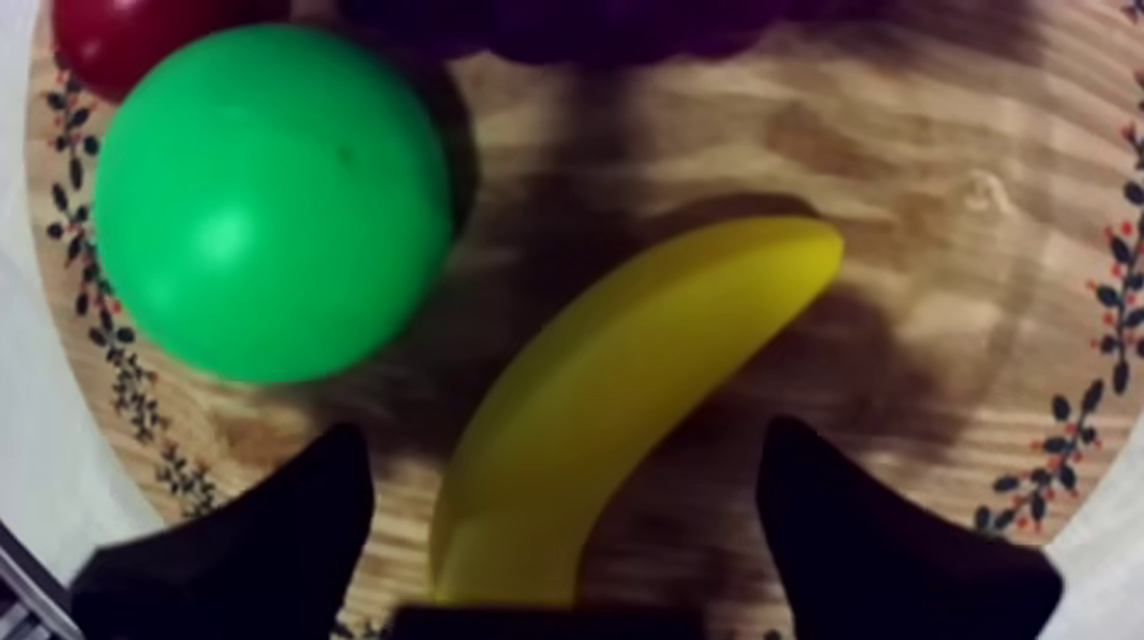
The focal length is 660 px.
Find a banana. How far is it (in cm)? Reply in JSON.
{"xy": [669, 322], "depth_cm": 10.8}
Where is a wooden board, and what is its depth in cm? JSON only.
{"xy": [932, 128], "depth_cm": 11.8}
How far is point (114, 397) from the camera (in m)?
0.15
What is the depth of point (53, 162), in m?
0.13
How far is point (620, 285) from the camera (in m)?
0.11
